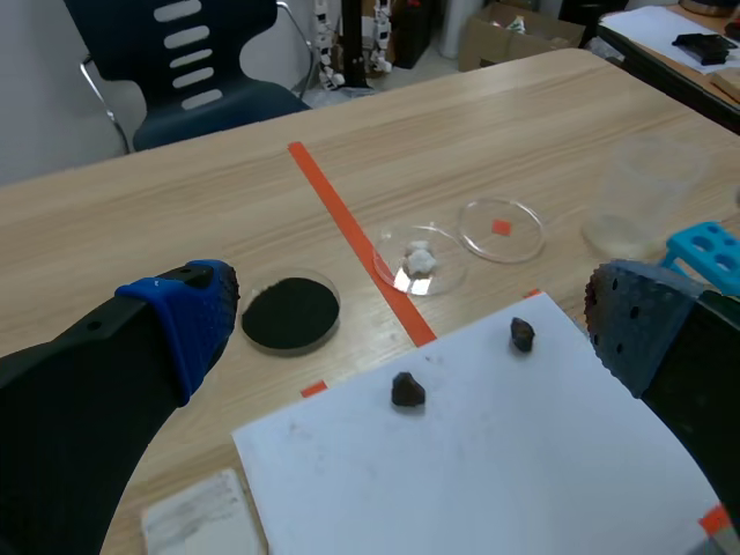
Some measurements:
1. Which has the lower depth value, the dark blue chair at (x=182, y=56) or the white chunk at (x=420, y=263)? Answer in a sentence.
Of the dark blue chair at (x=182, y=56) and the white chunk at (x=420, y=263), the lower depth value goes to the white chunk.
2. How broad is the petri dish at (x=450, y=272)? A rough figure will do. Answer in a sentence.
The petri dish at (x=450, y=272) has a width of 87 mm.
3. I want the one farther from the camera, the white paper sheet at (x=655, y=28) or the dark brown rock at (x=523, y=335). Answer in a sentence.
Between the white paper sheet at (x=655, y=28) and the dark brown rock at (x=523, y=335), the more distant from the lens is the white paper sheet.
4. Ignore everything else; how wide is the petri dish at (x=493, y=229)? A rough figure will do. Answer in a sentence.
The span of the petri dish at (x=493, y=229) from edge to edge is 89 mm.
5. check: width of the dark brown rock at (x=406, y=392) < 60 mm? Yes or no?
Yes.
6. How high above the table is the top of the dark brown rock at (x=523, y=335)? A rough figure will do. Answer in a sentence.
The top of the dark brown rock at (x=523, y=335) is 20 mm above the table.
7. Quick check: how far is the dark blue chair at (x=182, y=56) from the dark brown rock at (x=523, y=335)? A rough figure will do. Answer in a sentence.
The actual distance between the dark blue chair at (x=182, y=56) and the dark brown rock at (x=523, y=335) is close to 1053 mm.
